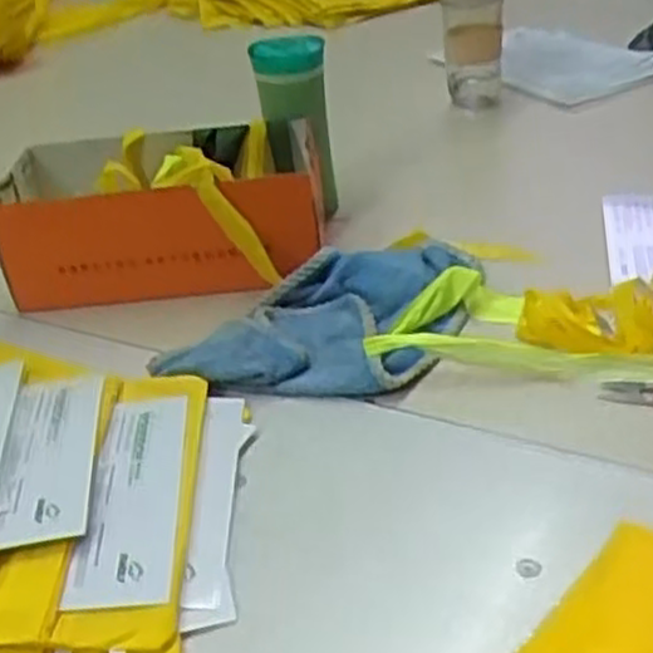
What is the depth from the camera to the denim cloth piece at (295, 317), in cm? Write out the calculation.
Opposite edges: (149, 369), (480, 266)
True size parallel to the image plane ≈ 30.6 cm
Apparent size = sqrt((480 - 149)^2 + (369 - 266)^2) = 347 px
Focal length ≈ 950 px
Depth = focal length * true size / apparent size = 950 * 30.6 / 347 = 83.8 cm
